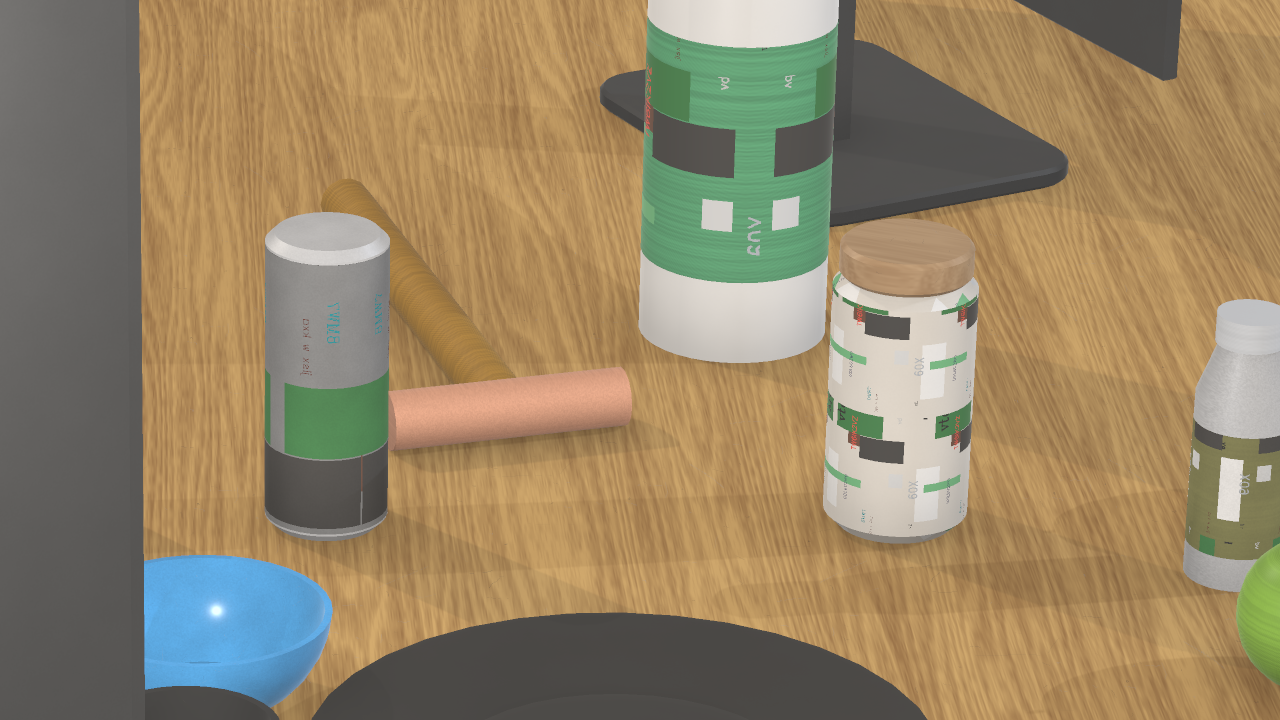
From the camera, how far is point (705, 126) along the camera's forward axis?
2.545 m

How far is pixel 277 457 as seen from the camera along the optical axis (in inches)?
93.81

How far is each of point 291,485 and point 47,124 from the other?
0.582 m

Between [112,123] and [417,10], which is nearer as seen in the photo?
[112,123]

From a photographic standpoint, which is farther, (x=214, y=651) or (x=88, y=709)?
(x=214, y=651)

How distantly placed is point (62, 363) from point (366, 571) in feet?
1.728

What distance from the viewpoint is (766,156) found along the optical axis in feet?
8.364

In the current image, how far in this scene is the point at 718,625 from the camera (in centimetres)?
229.0

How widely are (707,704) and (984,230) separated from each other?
1.844 feet

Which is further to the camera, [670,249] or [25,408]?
[670,249]

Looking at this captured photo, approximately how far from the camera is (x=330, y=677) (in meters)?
2.270

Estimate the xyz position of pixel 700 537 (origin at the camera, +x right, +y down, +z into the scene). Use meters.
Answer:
(0.026, 0.077, 2.407)

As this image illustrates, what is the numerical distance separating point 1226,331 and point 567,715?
1.087 feet

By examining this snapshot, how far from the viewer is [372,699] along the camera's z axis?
2223 millimetres

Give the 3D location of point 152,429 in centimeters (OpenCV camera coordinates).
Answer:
(-21.8, 3.1, 249.8)

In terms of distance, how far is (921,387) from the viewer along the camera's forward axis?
7.783ft

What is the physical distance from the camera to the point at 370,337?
236.1 cm
